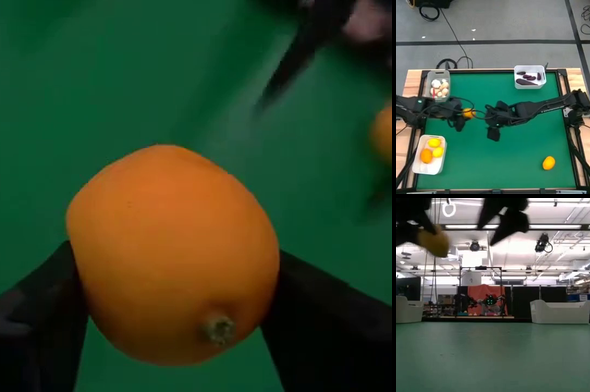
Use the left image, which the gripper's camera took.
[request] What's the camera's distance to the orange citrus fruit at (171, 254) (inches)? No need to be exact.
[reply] 3 in.
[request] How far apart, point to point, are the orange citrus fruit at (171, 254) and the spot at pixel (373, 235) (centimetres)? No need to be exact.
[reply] It comes to 45 cm.
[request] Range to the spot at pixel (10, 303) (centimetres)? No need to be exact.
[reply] Estimated at 6 cm.
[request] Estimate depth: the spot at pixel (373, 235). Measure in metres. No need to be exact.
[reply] Depth: 0.47 m.
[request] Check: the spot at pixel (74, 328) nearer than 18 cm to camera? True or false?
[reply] true
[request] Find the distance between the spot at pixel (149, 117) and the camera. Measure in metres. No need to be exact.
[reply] I'd estimate 0.39 m.
